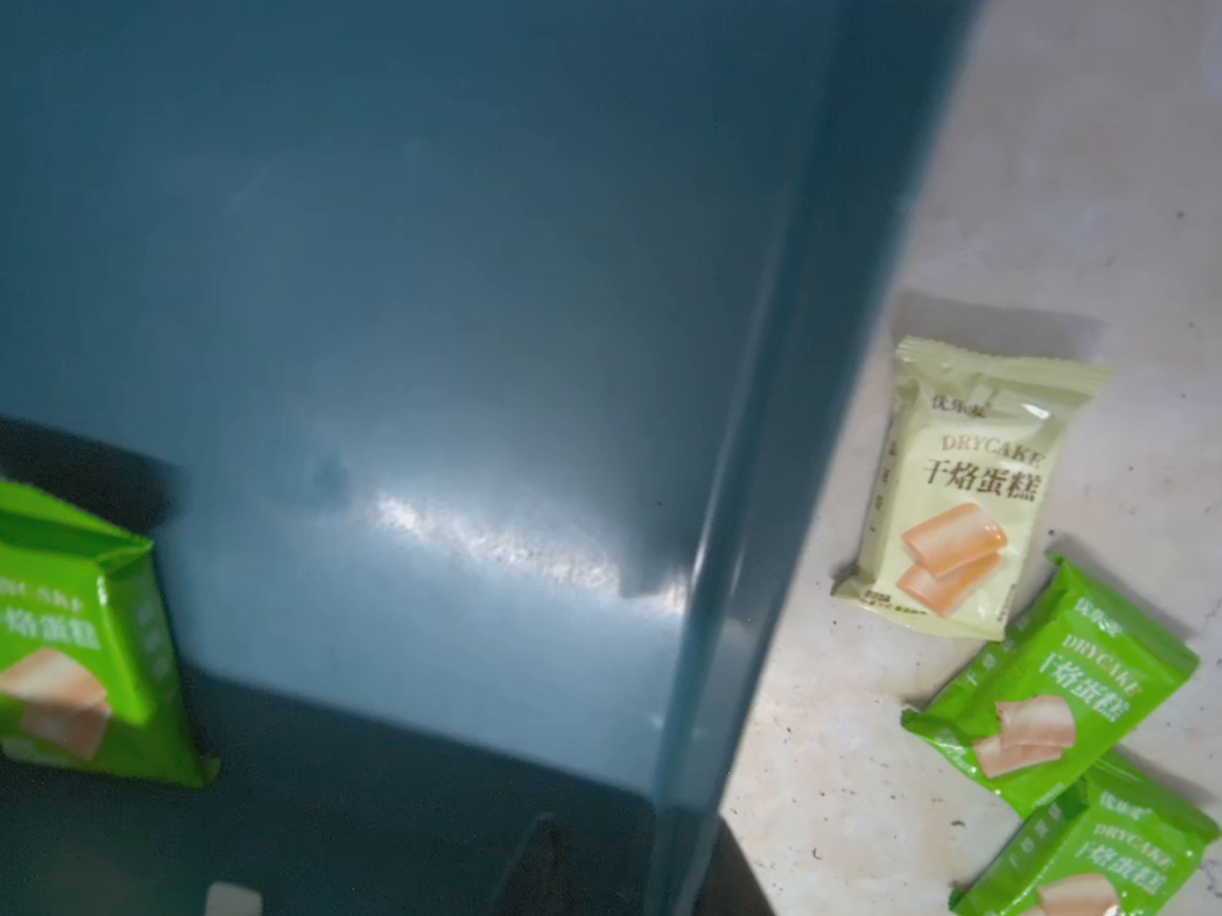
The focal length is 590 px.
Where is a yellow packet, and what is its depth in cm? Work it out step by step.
Location: (983, 413)
Opposite edges: (932, 633), (1004, 358)
Apparent size = √((1004 - 932)² + (633 - 358)²) = 284 px
Physical size ≈ 8.1 cm
Distance from the camera = focal length · physical size / apparent size = 590 · 8.1 / 284 = 16.8 cm
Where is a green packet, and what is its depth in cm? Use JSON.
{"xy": [48, 581], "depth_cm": 13.4}
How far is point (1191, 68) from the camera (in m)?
0.149
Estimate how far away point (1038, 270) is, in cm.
16.7
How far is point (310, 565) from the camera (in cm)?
14.4
